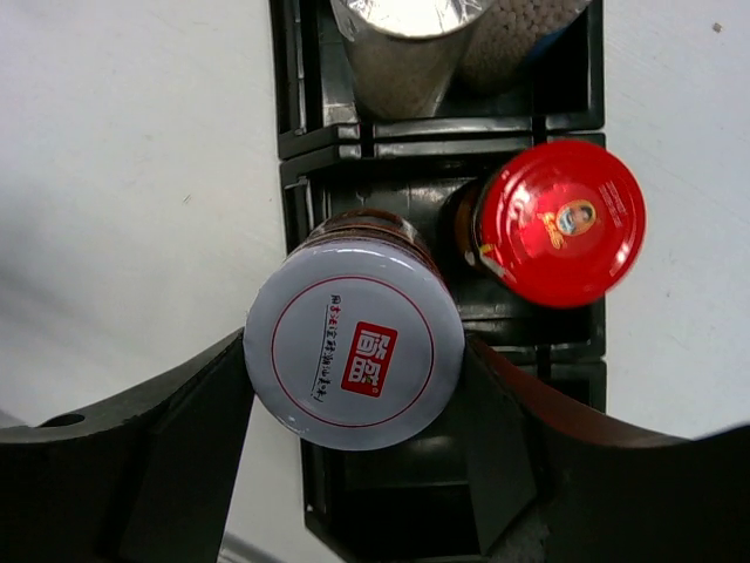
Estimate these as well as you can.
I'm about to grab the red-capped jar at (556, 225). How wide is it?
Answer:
2.7 inches.
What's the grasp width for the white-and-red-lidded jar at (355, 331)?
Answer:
2.4 inches.
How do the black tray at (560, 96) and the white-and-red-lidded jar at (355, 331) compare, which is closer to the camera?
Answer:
The white-and-red-lidded jar.
